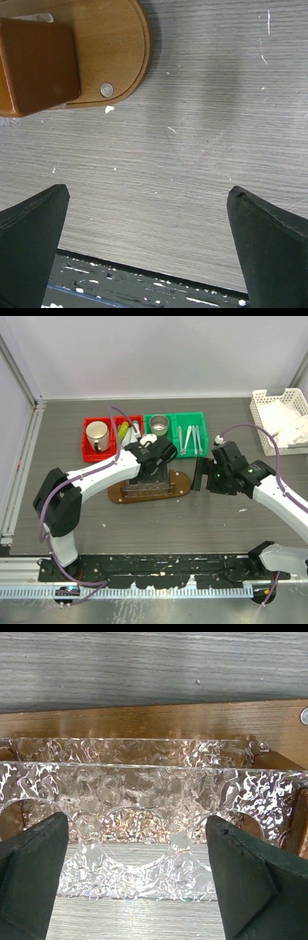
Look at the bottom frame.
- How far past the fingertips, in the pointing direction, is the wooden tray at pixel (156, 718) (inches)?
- Looks like 2.6 inches.
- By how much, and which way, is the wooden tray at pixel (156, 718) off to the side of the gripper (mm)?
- Approximately 13 millimetres right.
